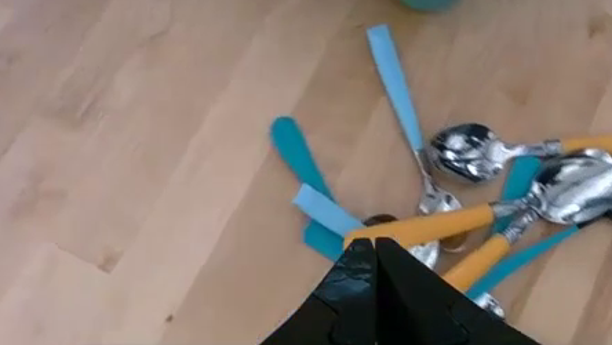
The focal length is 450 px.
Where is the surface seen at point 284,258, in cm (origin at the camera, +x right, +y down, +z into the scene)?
(-1.3, 5.4, 28.1)

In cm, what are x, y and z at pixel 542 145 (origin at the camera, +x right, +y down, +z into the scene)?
(16.1, -1.8, 29.7)

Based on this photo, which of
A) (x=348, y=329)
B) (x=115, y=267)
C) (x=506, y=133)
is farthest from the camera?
(x=506, y=133)

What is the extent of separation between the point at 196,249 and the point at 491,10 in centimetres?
26.3

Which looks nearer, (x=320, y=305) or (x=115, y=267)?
(x=320, y=305)

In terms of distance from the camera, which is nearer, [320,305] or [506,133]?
[320,305]

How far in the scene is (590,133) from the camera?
0.307 meters

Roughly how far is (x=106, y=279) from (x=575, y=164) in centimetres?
30.4

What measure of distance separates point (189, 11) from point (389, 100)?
147 mm

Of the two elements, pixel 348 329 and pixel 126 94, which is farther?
pixel 126 94

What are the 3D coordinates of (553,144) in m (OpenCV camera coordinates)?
(0.169, -0.019, 0.296)

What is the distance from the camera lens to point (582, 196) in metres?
0.276

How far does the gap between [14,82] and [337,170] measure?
213 millimetres

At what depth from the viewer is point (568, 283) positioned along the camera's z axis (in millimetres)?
288

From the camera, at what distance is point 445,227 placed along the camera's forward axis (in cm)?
27.0

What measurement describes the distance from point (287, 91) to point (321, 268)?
0.386 feet

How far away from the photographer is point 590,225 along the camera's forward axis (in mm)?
295

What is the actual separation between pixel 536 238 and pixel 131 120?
0.277 metres

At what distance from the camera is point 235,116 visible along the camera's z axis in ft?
0.968

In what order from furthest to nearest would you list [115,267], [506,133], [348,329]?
[506,133] > [115,267] > [348,329]

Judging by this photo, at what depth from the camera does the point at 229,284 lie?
0.277 meters

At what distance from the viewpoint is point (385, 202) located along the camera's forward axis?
0.291m

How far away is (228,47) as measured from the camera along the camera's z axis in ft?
0.993
